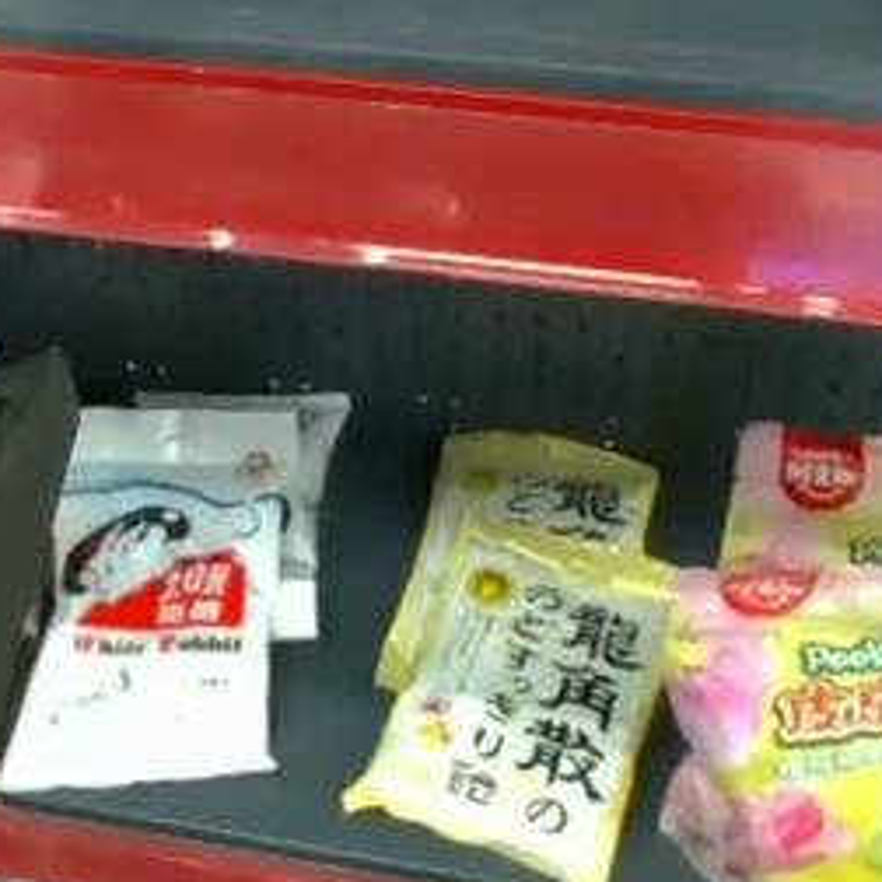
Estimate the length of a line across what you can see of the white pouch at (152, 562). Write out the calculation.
Real size ≈ 21.1 cm
Opposite edges: (135, 782), (164, 412)
Size in the image = √((164 − 135)² + (782 − 412)²) = 371 px
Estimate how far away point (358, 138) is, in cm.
24.0
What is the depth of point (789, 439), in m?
0.48
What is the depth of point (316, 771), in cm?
58.5
